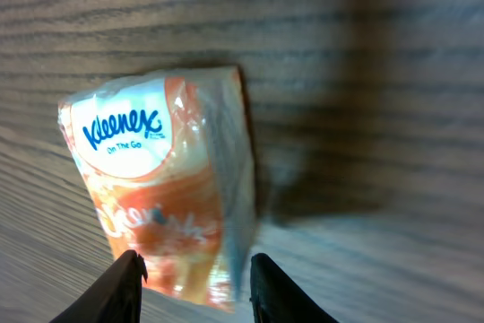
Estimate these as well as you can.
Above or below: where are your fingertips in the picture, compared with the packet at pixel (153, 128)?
Below
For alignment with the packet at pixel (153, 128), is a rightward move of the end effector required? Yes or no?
No
